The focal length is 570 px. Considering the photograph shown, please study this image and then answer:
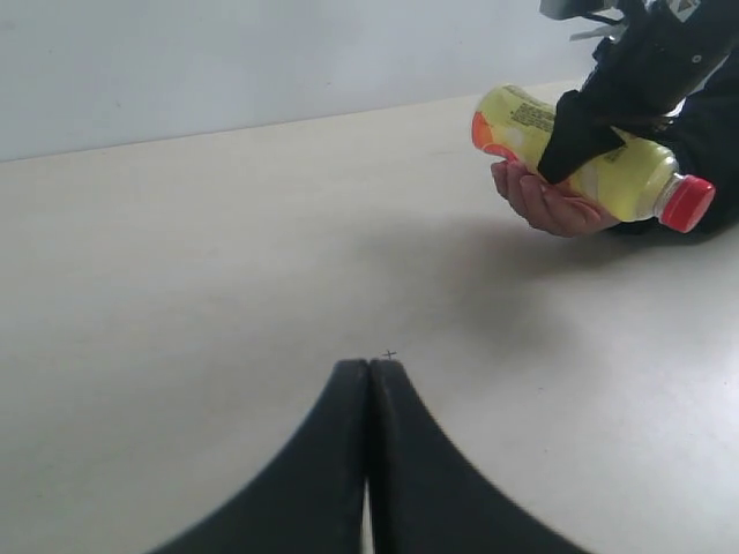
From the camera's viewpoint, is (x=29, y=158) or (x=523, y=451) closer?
(x=523, y=451)

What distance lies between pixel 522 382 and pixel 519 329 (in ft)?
0.178

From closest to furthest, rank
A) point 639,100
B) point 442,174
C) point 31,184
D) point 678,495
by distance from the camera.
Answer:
1. point 678,495
2. point 639,100
3. point 31,184
4. point 442,174

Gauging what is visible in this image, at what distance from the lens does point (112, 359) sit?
0.369 metres

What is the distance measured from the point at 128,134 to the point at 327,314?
0.340 metres

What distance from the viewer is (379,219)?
542mm

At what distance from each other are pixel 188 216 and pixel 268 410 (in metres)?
0.231

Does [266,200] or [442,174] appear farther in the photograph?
[442,174]

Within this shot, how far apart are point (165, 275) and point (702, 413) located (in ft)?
1.298

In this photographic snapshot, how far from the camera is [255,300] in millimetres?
429

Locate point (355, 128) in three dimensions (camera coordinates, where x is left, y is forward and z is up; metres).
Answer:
(0.016, 0.712, 0.154)

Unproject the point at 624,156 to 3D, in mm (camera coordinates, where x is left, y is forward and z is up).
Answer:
(-170, 379, 63)

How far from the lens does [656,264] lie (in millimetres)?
527

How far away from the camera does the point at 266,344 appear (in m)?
0.393

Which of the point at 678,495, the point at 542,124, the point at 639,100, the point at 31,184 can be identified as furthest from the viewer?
the point at 31,184

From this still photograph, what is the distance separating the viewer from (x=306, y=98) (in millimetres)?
707

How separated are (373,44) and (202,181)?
298 mm

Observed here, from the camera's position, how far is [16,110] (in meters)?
0.542

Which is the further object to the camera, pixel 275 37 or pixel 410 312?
pixel 275 37

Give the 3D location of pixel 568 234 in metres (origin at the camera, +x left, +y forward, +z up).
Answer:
(-0.157, 0.447, 0.013)

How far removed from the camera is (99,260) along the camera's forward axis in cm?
45.0

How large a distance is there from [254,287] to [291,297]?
31mm

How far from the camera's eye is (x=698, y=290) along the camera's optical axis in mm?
501
